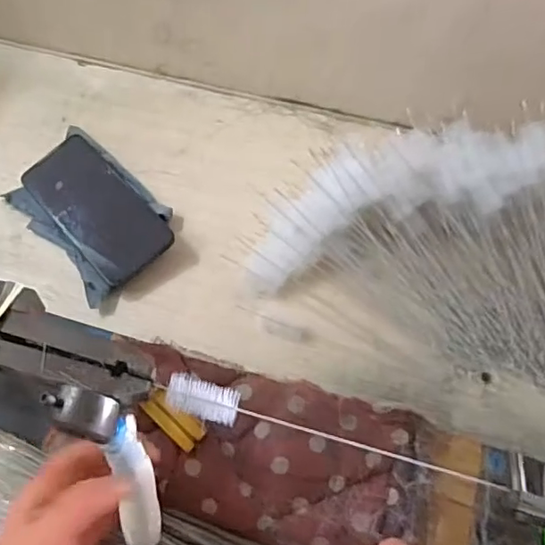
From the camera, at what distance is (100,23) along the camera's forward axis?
1.879 feet

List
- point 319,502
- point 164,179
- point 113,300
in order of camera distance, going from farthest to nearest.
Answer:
point 164,179 → point 113,300 → point 319,502

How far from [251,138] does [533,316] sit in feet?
1.013

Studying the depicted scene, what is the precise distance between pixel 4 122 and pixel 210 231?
10.19 inches

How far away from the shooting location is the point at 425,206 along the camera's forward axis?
535 mm

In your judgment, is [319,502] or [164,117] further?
[164,117]

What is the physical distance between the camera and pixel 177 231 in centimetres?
53.4

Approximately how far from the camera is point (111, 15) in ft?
1.845

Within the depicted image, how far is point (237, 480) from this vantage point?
1.284 ft

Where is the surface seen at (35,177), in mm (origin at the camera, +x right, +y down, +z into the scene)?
(-241, -96, 529)

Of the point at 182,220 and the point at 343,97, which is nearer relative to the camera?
the point at 182,220

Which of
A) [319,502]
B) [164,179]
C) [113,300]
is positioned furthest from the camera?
[164,179]

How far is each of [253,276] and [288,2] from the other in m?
0.258

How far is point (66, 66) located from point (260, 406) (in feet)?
1.445

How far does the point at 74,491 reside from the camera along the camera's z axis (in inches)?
12.10

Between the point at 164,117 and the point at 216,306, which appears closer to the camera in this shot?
the point at 216,306

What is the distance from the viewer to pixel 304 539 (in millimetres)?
387

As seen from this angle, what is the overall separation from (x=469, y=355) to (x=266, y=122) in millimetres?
302

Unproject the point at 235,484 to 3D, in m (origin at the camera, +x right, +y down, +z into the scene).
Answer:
(-0.029, 0.149, 0.390)

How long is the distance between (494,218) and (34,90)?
18.96 inches

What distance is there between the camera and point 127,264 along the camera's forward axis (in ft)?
1.606

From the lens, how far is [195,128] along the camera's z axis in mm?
593

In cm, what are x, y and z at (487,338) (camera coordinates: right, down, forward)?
(17.6, 5.7, 51.9)
